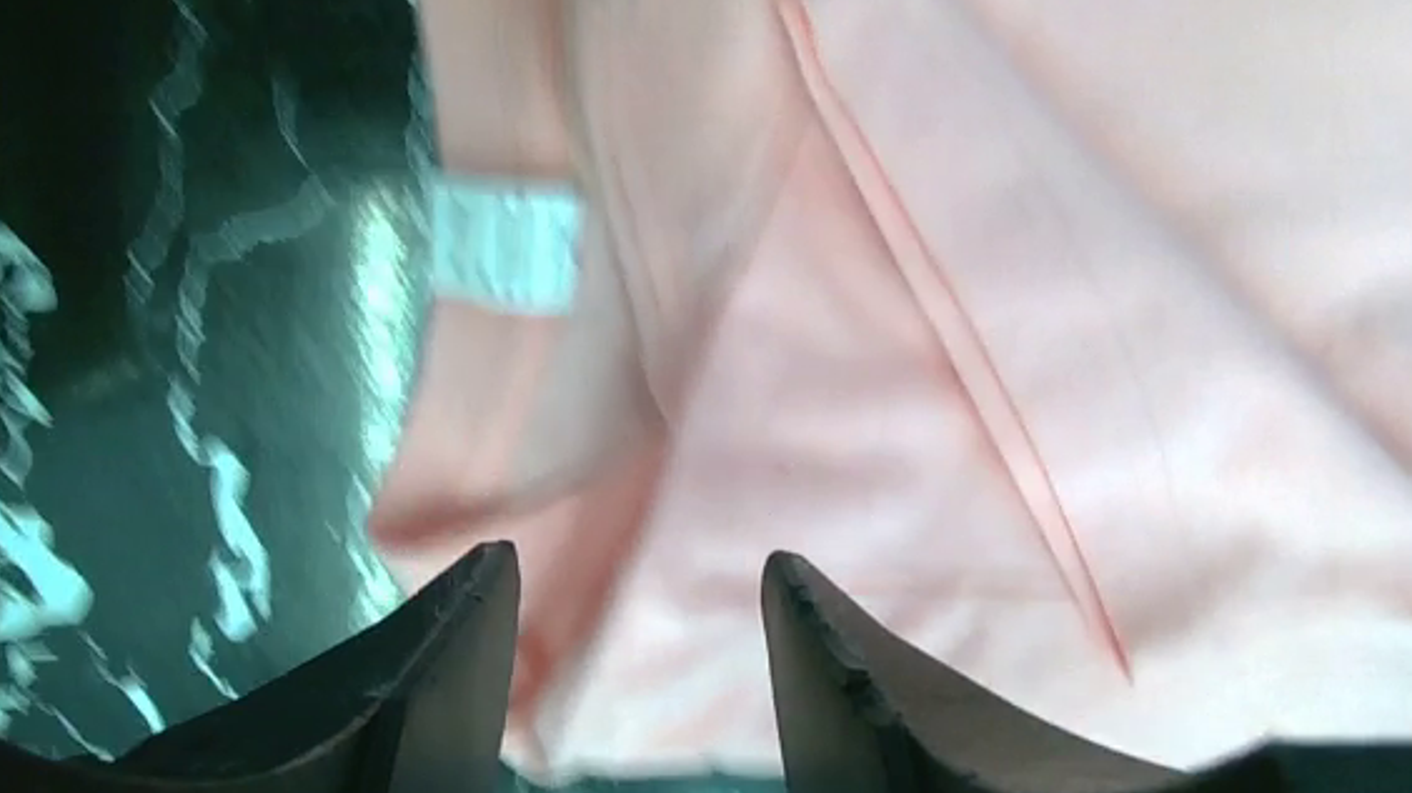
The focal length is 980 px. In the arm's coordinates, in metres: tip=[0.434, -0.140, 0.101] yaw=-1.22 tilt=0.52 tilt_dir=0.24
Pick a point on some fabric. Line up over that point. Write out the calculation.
Fabric: at (1002, 166)
Going straight down, the gripper lands at: (621, 402)
Error right in the picture ≈ 0.081 m
Error up in the picture ≈ 0.056 m
Picture right, in the arm's axes = (cos(yaw), sin(yaw)) = (cos(-1.22), sin(-1.22)) = (0.344, -0.939)
Picture up, in the arm's axes = (-sin(yaw), cos(yaw)) = (0.939, 0.344)
Move = error right × picture right + error up × picture up = 0.081 × (0.344, -0.939) + 0.056 × (0.939, 0.344) = (0.080, -0.057) m
Target = tip + move = (0.434, -0.140) + (0.080, -0.057) = (0.514, -0.197) m
Distance to move = √(0.080² + (-0.057)²) = 0.098 m
Lined up before moving (within 0.02 m)? 0.098 ≥ 0.02, so no
